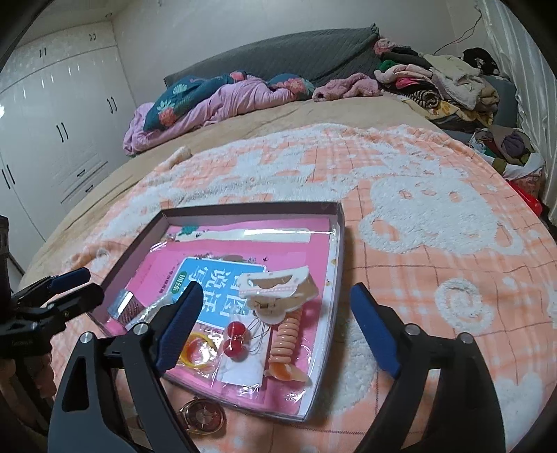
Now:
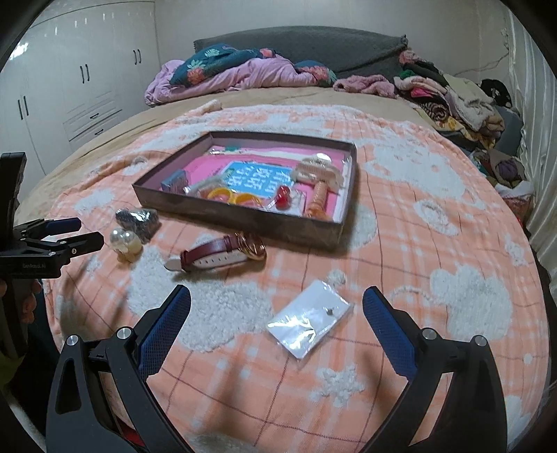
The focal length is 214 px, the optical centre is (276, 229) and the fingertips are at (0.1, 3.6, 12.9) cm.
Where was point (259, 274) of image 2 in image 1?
[219, 441]
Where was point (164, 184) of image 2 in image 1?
[109, 314]
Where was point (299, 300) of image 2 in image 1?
out of view
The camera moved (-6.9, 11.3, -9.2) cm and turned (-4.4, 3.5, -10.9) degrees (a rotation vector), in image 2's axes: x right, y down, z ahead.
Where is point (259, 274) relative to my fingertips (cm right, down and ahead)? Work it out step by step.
Match in image 1: (219, 441)
Lens distortion: too large to triangulate
Depth by eye ~ 20.6 cm
Right of the camera ~ -1.7 cm
Down from the camera ~ 4.5 cm
From the fingertips = (right, down, depth) - fingertips = (-1.7, 4.5, 20.6) - (0.1, 3.6, 12.9) = (-1.8, 0.9, 7.7) cm
Would closing now pinch that exact spot? no
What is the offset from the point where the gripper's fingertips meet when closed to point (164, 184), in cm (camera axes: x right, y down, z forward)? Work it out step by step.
Match in image 1: (109, 314)
Lens distortion: too large to triangulate
Depth by eye ~ 27.3 cm
Right of the camera ~ -16.2 cm
Down from the camera ~ -6.4 cm
From the fingertips = (right, down, depth) - fingertips = (-16.2, -6.4, 27.3) - (0.1, 3.6, 12.9) = (-16.3, -10.0, 14.4) cm
Would closing now pinch that exact spot? no
